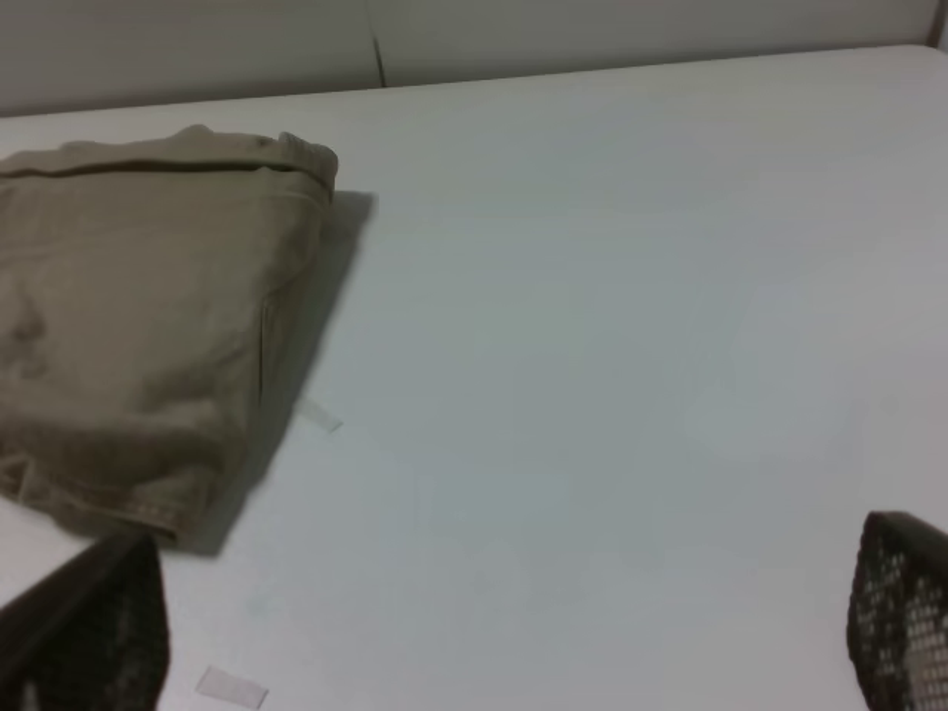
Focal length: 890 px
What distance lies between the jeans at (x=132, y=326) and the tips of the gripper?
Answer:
15.4in
